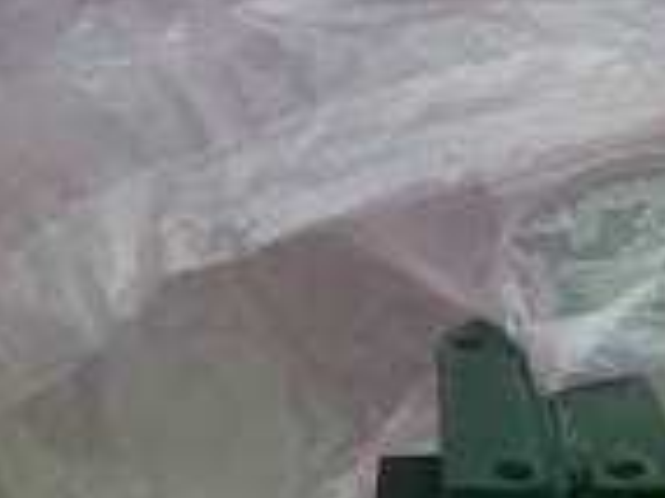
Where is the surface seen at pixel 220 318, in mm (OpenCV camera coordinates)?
(-16, 11, 156)

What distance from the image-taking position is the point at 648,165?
0.121 meters

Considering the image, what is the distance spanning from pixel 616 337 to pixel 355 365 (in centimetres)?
4.5

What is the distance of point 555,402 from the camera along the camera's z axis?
0.304ft

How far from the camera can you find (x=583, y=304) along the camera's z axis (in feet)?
0.364

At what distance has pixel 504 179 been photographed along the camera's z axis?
117 millimetres

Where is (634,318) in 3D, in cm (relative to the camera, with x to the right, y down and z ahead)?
(3.3, 0.8, 10.8)

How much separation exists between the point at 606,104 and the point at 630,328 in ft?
0.107

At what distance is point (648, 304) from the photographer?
11.0 cm

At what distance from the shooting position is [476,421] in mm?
87

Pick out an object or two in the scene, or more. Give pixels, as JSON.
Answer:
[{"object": "bag", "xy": [230, 207]}]

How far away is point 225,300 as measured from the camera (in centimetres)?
15.5

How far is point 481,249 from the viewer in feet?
0.388
